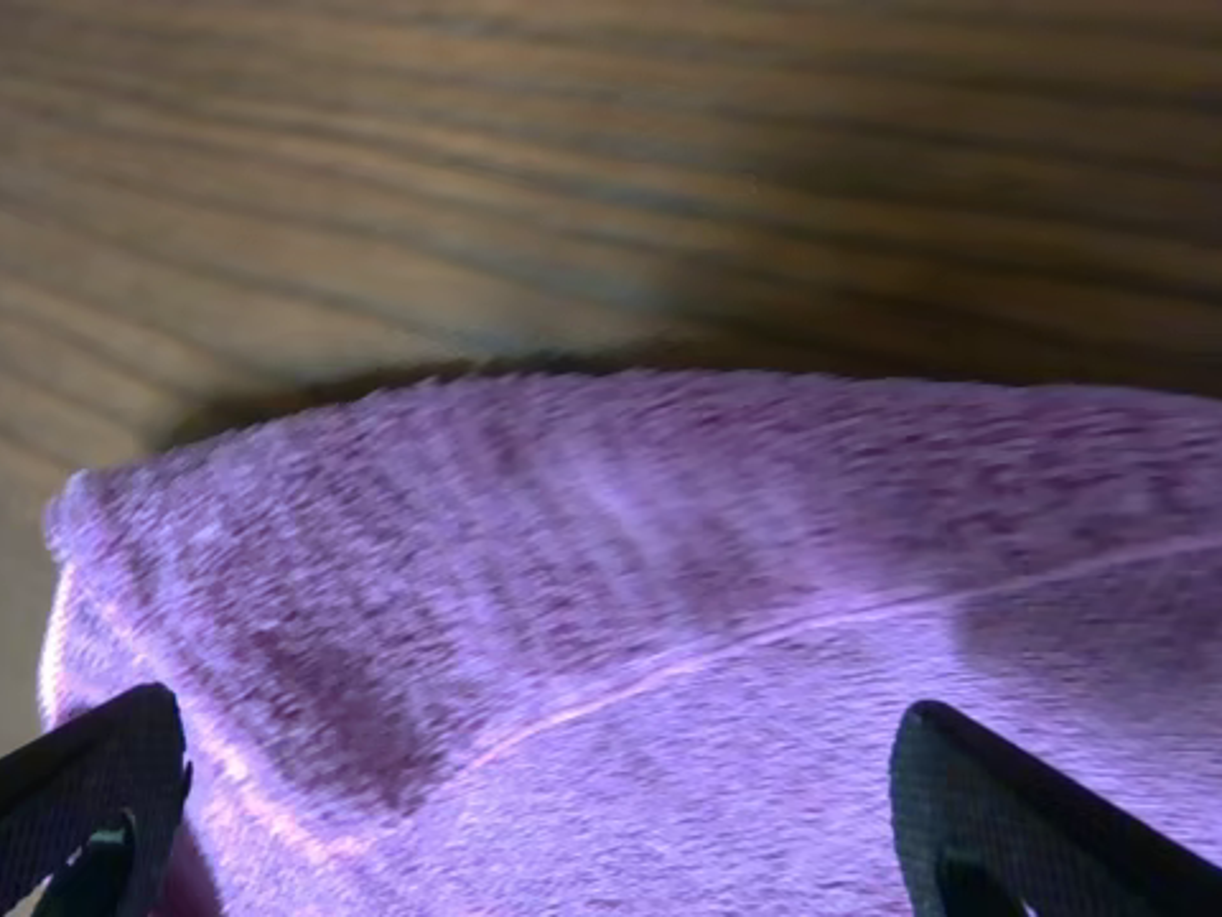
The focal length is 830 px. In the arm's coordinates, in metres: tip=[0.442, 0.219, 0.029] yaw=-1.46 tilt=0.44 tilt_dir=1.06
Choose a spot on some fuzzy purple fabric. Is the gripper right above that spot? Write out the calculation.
Fuzzy purple fabric: pixel (548, 615)
Spot straight below the gripper: (602, 661)
Offset right in the picture: about -0.008 m
Offset up in the picture: about 0.006 m
Picture right, in the arm's axes = (cos(yaw), sin(yaw)) = (cos(-1.46), sin(-1.46)) = (0.111, -0.994)
Picture up, in the arm's axes = (-sin(yaw), cos(yaw)) = (0.994, 0.111)
Move = offset right * picture right + offset up * picture up = -0.008 * (0.111, -0.994) + 0.006 * (0.994, 0.111) = (0.005, 0.009) m
Target = tip + move = (0.442, 0.219) + (0.005, 0.009) = (0.447, 0.228) m
Distance to move = sqrt(0.005^2 + 0.009^2) = 0.010 m
Lined up (within 0.02 m)? 0.010 < 0.02, so yes
